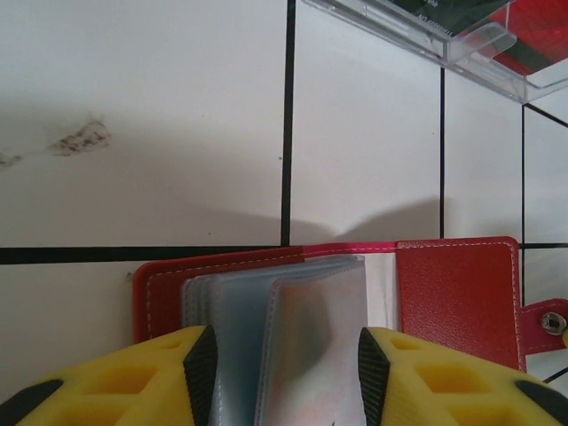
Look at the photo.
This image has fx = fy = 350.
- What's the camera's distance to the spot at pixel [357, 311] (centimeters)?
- 11.8 cm
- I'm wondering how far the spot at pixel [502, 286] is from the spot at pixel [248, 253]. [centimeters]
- 10.9 cm
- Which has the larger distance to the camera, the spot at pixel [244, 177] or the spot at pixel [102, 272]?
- The spot at pixel [244, 177]
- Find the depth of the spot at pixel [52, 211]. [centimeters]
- 8.6 cm
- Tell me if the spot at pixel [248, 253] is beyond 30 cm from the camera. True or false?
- False
